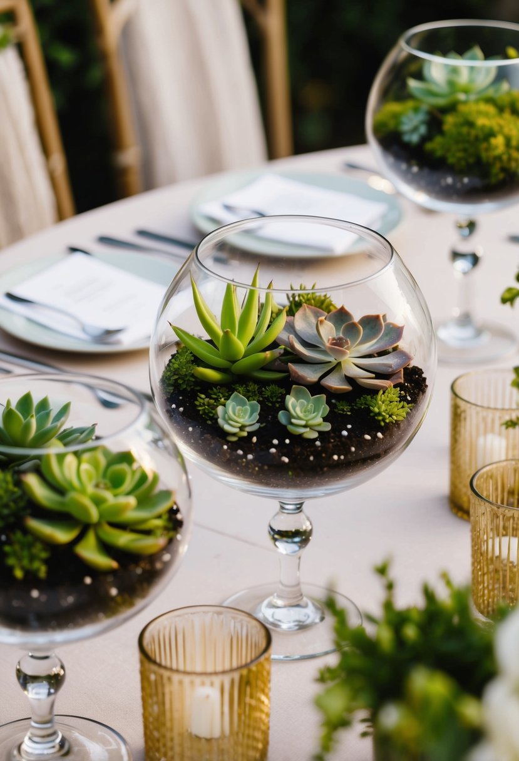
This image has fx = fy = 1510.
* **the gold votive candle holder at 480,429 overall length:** 0.115 metres
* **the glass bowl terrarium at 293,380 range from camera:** 0.985 metres
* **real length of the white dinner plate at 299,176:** 0.233 metres
